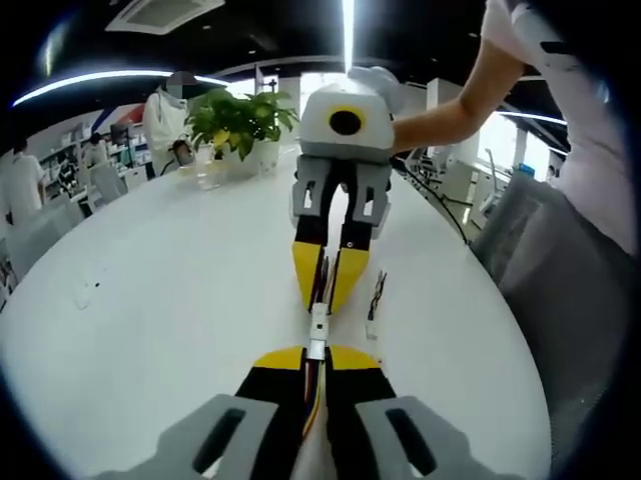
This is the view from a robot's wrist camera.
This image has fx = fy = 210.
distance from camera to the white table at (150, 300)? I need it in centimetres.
18.6 centimetres.
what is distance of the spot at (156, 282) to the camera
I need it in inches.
8.4 inches.
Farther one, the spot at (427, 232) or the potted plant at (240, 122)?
The potted plant at (240, 122).
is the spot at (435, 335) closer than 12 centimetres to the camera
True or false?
False.
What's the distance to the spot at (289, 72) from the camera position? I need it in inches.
151.6 inches.
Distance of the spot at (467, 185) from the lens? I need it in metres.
2.780 metres.
